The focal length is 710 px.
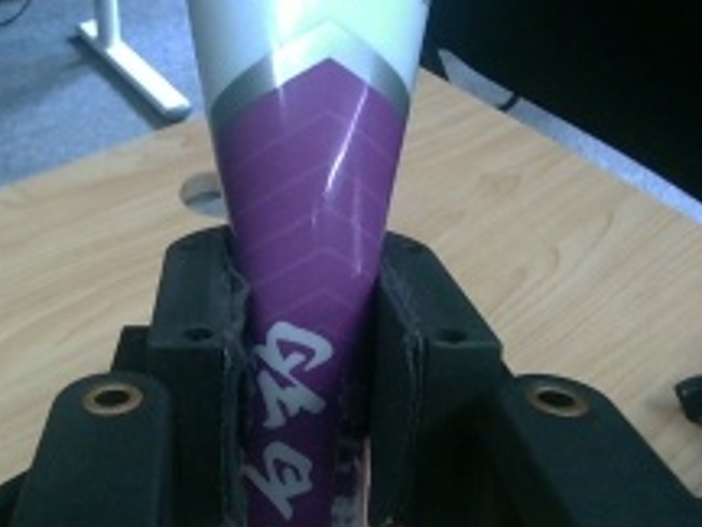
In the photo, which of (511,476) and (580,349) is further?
(580,349)

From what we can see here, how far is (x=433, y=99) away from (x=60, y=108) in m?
1.157

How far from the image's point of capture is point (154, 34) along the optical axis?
1.766 m

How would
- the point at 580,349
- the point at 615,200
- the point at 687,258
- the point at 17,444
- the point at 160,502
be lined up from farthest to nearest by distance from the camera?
1. the point at 615,200
2. the point at 687,258
3. the point at 580,349
4. the point at 17,444
5. the point at 160,502

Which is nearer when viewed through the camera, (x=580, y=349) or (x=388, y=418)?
(x=388, y=418)

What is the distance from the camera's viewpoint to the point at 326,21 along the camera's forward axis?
8.2 centimetres

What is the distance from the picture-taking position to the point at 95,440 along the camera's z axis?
0.210ft

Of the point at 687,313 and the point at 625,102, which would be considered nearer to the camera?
the point at 687,313

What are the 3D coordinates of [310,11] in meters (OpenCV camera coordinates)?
(-0.005, -0.029, 0.082)

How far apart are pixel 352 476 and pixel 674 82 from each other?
3.422 ft

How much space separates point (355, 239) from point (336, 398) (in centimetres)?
2.1

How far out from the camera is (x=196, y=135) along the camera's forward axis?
50.2 cm

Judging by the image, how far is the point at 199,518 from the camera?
8.0 cm

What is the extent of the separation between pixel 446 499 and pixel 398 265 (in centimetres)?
3.1

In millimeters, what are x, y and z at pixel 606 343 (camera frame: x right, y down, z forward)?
(136, 44, 414)

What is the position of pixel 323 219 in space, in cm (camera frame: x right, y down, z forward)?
(-0.4, -0.5, 8.8)

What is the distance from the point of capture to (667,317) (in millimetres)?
439

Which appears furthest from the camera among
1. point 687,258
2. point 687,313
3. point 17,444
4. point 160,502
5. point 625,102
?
point 625,102

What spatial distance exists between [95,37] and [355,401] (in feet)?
5.778

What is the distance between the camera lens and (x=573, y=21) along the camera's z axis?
103.9cm

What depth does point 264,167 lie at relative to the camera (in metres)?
0.086

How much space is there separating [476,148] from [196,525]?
0.488 metres

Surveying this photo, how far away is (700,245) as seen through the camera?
49.7 cm
